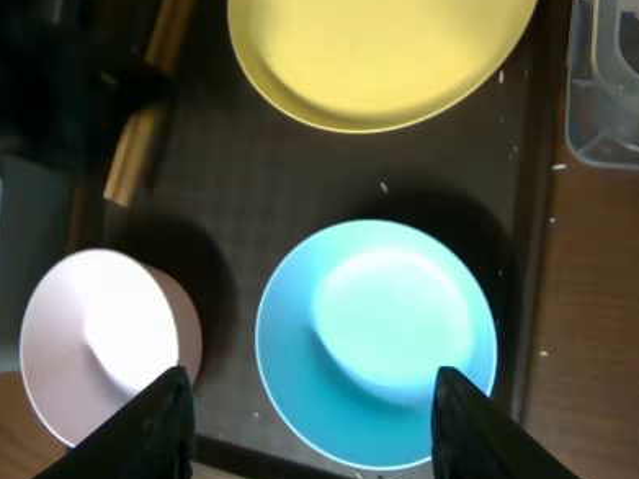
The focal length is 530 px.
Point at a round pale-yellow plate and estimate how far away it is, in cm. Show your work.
Position in the image: (381, 10)
Edge pixels: (229, 29), (523, 29)
Size in pixels = 523 - 229 = 294 px
Actual size ≈ 17.5 cm
Depth = focal length * actual size / size in pixels = 530 * 17.5 / 294 = 31.5 cm
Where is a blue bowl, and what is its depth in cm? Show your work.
Position in the image: (373, 301)
Edge pixels: (291, 429), (453, 254)
Size in pixels = sqrt((453 - 291)^2 + (429 - 254)^2) = 238 px
Actual size ≈ 12.6 cm
Depth = focal length * actual size / size in pixels = 530 * 12.6 / 238 = 28.1 cm
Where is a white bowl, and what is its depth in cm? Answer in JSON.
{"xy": [111, 329], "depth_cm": 36.2}
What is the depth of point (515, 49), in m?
0.29
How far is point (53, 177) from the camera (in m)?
0.38
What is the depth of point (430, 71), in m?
0.30
